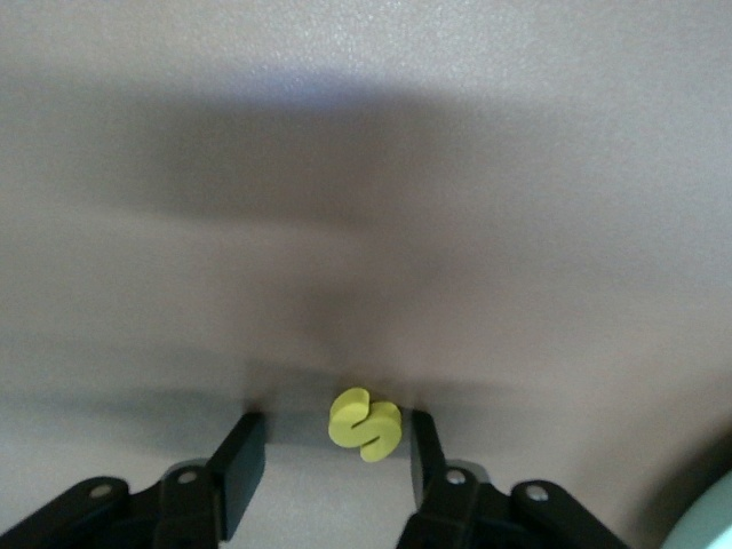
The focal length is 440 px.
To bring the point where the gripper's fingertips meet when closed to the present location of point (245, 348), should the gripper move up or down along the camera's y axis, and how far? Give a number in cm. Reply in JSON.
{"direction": "up", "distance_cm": 3.7}

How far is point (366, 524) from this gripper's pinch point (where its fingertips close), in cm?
3.9

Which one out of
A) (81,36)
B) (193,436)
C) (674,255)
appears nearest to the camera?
(81,36)

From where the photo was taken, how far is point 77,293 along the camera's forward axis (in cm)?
13.4

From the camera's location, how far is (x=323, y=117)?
0.12 meters

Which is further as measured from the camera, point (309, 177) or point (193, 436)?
point (193, 436)

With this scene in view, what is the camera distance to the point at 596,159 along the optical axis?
0.12 meters

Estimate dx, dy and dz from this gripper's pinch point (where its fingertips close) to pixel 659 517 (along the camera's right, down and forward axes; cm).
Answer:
(12.4, 3.4, 0.7)

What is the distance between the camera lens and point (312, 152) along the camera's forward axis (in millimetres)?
120

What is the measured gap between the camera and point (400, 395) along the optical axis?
5.88 inches

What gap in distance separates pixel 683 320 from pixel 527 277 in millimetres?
55

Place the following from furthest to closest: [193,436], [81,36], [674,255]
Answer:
[193,436]
[674,255]
[81,36]

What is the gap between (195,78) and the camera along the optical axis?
0.11m

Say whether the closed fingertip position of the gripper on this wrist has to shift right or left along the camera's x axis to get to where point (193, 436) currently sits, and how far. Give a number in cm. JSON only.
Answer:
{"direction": "left", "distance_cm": 5.1}

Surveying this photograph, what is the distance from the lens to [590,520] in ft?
0.32

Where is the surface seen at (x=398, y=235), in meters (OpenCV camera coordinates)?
(0.009, -0.012, 0.129)

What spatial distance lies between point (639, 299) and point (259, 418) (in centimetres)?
13.0

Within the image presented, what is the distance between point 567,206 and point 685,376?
77 millimetres

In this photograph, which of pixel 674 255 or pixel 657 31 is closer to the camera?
pixel 657 31

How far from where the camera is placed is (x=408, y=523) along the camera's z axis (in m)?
0.09

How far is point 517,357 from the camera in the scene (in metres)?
0.14

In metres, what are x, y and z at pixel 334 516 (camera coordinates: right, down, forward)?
(-0.013, 0.092, 0.169)

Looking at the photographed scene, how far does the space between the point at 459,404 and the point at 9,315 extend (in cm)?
14.6

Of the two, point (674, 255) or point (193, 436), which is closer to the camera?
point (674, 255)

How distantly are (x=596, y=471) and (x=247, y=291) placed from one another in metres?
0.14

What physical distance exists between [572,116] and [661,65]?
2.4cm

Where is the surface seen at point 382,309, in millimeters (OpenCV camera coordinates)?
(4, 10, 137)
